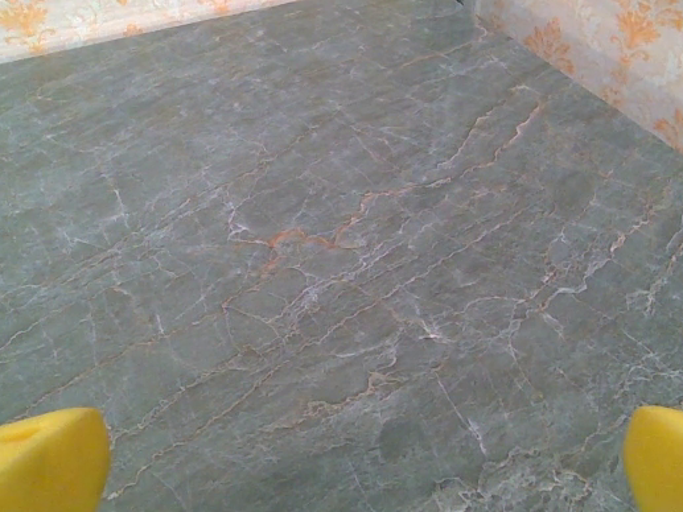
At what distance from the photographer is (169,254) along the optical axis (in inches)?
9.16

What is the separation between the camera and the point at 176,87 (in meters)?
0.336

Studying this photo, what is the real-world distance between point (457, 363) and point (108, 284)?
148 mm

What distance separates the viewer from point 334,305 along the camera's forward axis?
0.207 meters

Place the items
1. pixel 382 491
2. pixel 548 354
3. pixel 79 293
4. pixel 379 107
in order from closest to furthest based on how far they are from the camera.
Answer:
pixel 382 491, pixel 548 354, pixel 79 293, pixel 379 107

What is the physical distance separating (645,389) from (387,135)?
0.176 m

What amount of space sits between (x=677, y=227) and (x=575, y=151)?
0.212 feet

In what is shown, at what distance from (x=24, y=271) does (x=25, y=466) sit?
18.5 cm

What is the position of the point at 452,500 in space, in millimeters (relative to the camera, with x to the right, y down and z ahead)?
(33, 73, 154)

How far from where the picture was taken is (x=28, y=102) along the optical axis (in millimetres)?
336

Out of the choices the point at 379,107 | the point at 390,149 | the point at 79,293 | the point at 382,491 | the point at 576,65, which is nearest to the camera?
the point at 382,491

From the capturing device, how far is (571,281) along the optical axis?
205 millimetres

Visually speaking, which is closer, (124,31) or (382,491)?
(382,491)

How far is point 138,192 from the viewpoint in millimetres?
265

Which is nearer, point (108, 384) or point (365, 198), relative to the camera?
point (108, 384)

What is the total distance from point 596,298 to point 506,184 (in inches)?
2.94

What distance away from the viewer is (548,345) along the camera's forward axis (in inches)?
7.35

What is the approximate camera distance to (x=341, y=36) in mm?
371

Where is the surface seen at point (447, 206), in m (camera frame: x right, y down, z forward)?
(0.050, -0.023, 0.240)

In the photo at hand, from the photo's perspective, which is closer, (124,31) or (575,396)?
(575,396)

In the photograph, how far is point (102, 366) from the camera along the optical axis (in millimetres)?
196

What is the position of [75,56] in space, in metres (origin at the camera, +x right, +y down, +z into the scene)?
(-0.194, -0.146, 0.378)

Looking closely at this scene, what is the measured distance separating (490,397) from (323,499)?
6.4cm
